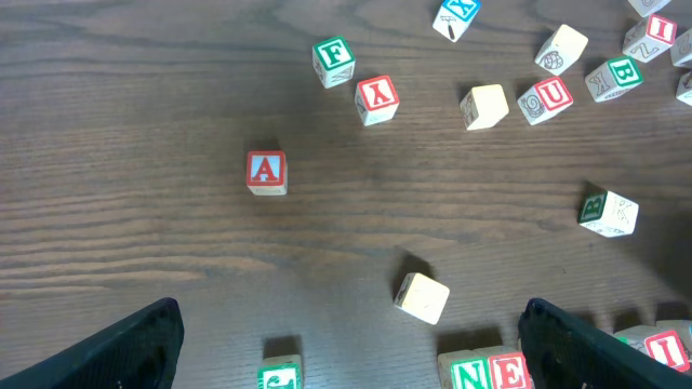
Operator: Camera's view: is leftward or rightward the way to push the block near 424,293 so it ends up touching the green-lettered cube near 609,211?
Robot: rightward
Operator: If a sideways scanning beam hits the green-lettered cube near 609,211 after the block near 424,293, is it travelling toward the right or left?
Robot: right
